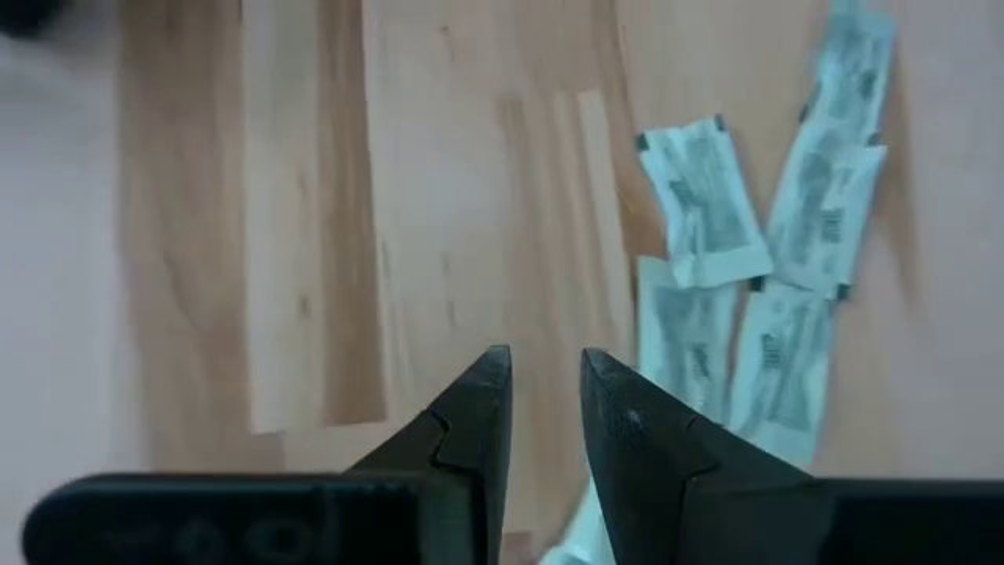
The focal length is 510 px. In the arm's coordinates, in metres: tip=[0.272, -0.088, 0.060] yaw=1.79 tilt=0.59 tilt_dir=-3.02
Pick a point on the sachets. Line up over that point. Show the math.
Sachets: at (767, 236)
Where the gripper would land: (525, 388)
Gap right in the image ≈ 0.090 m
Gap up in the image ≈ 0.055 m
Image right, in the arm's axes = (cos(yaw), sin(yaw)) = (cos(1.79), sin(1.79)) = (-0.217, 0.976)
Image up, in the arm's axes = (-sin(yaw), cos(yaw)) = (-0.976, -0.217)
Move = gap right × image right + gap up × image up = 0.090 × (-0.217, 0.976) + 0.055 × (-0.976, -0.217) = (-0.073, 0.076) m
Goal = tip + move = (0.272, -0.088) + (-0.073, 0.076) = (0.199, -0.012) m
Distance to move = √((-0.073)² + 0.076²) = 0.105 m
Lined up before the move (within 0.02 m)? 0.105 ≥ 0.02, so no
